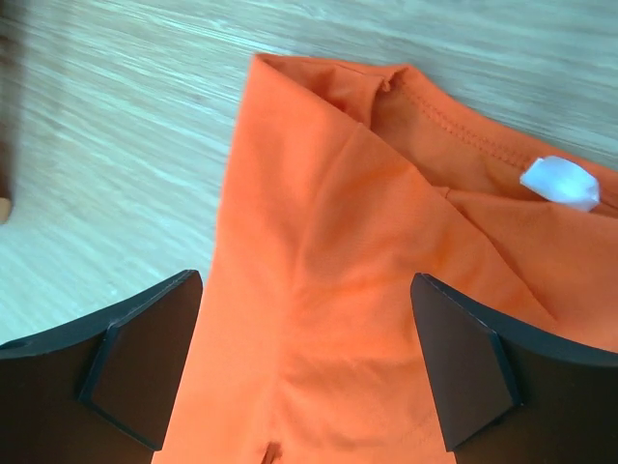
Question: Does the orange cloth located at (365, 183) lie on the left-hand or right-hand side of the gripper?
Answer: right

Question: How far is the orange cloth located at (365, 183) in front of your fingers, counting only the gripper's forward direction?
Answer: 1.9 inches

